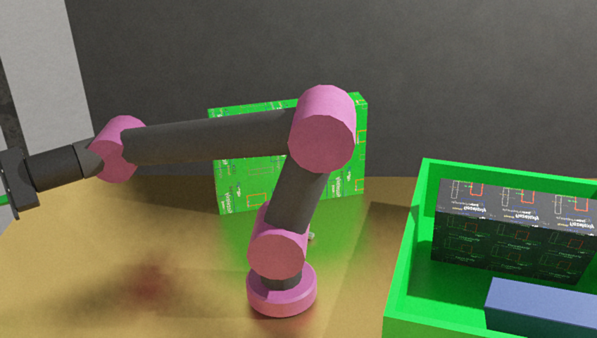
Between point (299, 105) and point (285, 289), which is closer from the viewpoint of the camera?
point (299, 105)

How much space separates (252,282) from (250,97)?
25.91 inches

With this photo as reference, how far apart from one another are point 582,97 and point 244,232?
907 millimetres

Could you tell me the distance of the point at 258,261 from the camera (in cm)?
83.6

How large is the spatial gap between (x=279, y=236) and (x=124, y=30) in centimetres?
80.1

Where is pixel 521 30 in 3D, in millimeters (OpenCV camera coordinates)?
(509, -316, 1336)

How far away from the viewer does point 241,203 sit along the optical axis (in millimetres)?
1108

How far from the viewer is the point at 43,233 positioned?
42.17 inches

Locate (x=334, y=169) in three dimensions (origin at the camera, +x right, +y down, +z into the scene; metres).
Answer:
(0.045, 0.000, 0.745)

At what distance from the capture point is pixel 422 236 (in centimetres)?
103.9

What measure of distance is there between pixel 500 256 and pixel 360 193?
0.327m

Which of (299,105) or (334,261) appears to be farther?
(334,261)

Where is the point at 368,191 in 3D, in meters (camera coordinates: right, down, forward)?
(0.140, 0.044, 1.172)

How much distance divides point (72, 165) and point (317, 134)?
45.3 centimetres

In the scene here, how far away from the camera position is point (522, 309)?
2.375ft

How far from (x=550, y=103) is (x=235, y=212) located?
0.832 m

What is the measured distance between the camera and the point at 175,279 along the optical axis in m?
0.957

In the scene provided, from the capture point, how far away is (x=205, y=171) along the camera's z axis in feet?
5.148

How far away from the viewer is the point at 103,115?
149.5cm

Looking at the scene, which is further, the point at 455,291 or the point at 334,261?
the point at 334,261

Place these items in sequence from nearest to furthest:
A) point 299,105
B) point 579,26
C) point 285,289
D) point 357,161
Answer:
1. point 299,105
2. point 285,289
3. point 357,161
4. point 579,26

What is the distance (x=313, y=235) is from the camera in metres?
1.040

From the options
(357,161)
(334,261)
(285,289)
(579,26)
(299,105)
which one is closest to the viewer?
(299,105)
